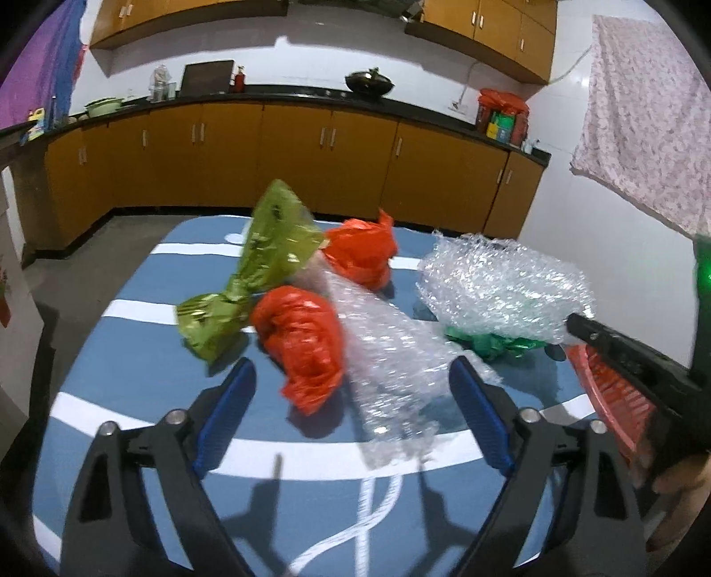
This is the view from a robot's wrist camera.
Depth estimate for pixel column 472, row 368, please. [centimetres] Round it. 10
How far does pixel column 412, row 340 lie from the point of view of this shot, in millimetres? 172
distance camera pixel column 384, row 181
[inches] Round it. 59
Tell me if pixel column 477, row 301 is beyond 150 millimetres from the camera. yes
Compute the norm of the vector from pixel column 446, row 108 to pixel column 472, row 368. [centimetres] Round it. 224
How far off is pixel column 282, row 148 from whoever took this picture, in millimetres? 1319
